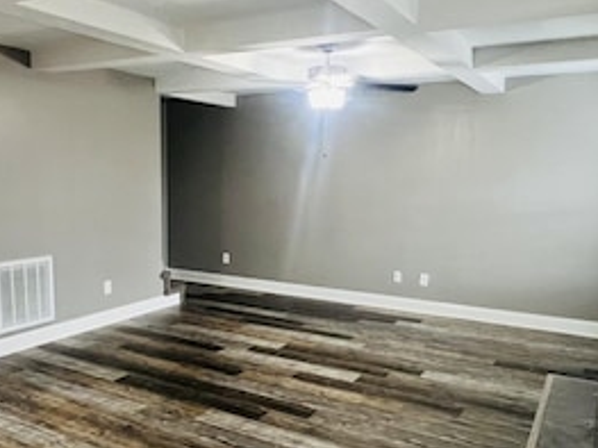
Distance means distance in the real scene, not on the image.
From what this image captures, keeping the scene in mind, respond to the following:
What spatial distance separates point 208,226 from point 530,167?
3786 mm

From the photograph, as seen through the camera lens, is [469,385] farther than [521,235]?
No

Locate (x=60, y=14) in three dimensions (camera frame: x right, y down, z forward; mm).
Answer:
(-1250, -1072, 3084)

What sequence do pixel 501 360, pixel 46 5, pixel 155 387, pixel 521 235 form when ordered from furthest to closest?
pixel 521 235 > pixel 501 360 > pixel 155 387 > pixel 46 5

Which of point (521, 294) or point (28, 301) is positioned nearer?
point (28, 301)

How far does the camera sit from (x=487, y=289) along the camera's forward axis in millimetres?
6206

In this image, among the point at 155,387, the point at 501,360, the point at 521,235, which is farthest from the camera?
the point at 521,235

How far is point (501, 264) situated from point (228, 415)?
11.6 ft

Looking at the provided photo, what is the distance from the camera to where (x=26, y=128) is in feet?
15.3

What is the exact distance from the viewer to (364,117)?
21.7 ft

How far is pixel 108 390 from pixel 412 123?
161 inches

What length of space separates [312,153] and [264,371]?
3131mm

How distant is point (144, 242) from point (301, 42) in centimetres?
313

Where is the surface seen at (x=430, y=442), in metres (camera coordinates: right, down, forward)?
(0.73, 1.25, 3.41)

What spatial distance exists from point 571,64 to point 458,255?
7.30 ft

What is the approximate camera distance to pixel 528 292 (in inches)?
238

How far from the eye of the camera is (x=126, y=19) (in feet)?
11.4

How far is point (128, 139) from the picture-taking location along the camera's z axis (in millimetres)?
5696

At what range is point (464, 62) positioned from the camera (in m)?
4.31

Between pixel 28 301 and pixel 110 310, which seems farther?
pixel 110 310

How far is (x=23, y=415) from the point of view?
345cm

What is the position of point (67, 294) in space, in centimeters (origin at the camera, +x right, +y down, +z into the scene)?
(-208, 64, 512)

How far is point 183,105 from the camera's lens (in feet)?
25.1
